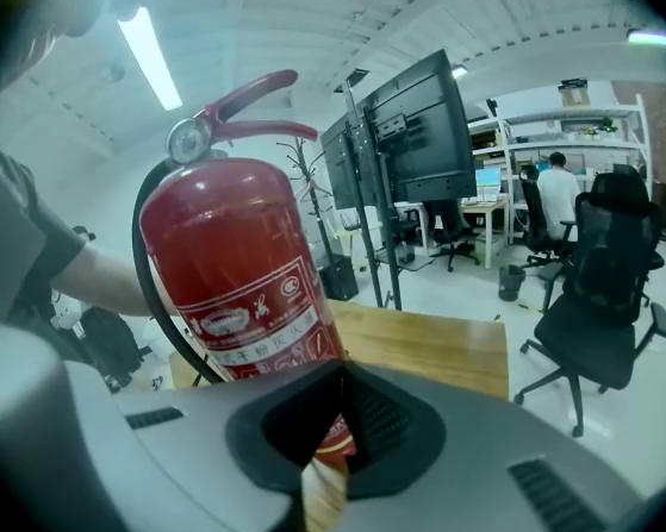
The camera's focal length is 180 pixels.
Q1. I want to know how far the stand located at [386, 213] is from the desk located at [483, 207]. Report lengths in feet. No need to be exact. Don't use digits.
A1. five feet

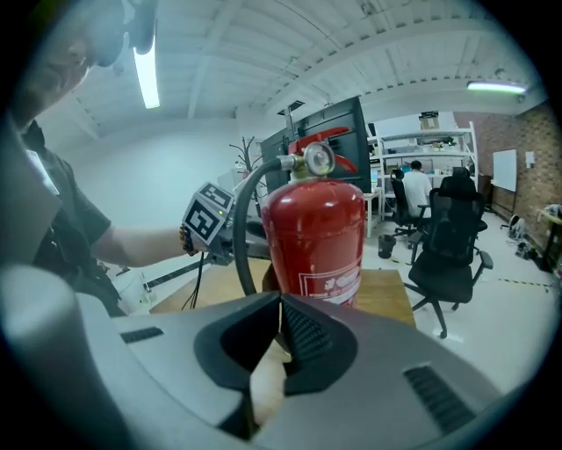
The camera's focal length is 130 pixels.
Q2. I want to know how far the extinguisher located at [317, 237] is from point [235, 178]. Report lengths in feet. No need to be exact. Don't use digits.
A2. six feet

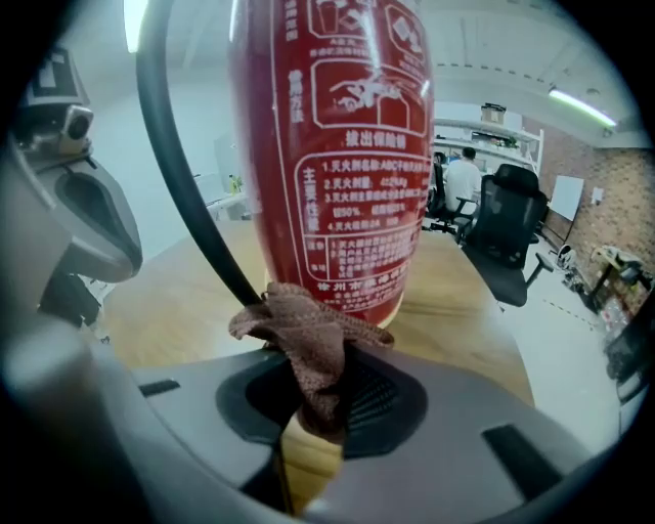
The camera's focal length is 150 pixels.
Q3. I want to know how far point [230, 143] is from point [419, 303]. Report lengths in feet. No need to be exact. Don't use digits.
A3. seven feet

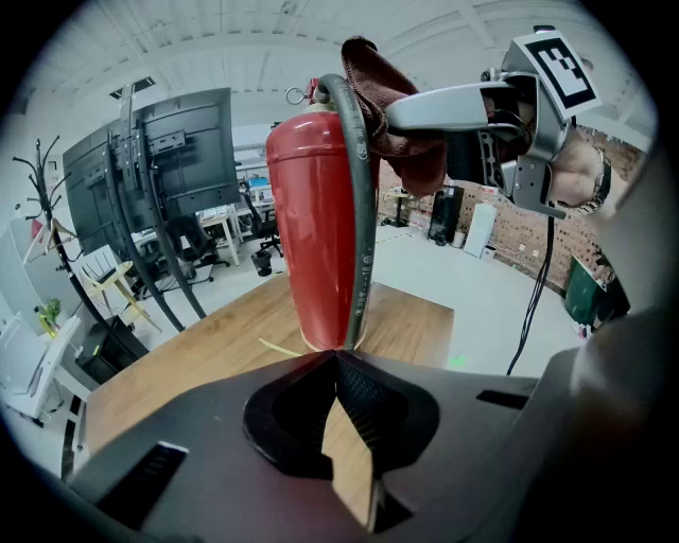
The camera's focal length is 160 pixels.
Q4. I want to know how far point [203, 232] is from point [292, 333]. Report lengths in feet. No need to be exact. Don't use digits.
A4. seven feet

